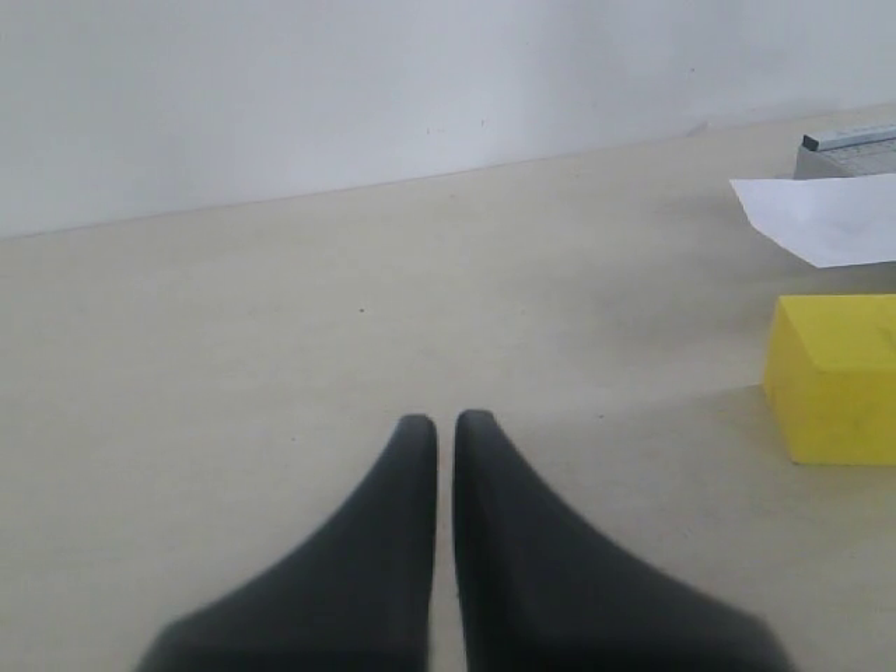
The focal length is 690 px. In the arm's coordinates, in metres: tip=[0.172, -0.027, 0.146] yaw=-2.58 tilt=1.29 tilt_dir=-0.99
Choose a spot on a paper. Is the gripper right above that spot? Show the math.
Paper: at (826, 216)
Where the gripper would land: below the image
Offset right in the image ~ 0.241 m
Offset up in the image ~ 0.328 m
Image right, in the arm's axes = (cos(yaw), sin(yaw)) = (cos(-2.58), sin(-2.58)) = (-0.846, -0.533)
Image up, in the arm's axes = (-sin(yaw), cos(yaw)) = (0.533, -0.846)
Move = offset right * image right + offset up * image up = 0.241 * (-0.846, -0.533) + 0.328 * (0.533, -0.846) = (-0.029, -0.406) m
Goal = tip + move = (0.172, -0.027) + (-0.029, -0.406) = (0.143, -0.433) m
Length of the move = sqrt((-0.029)**2 + (-0.406)**2) = 0.407 m
Lined up (within 0.02 m)? 0.407 >= 0.02, so no
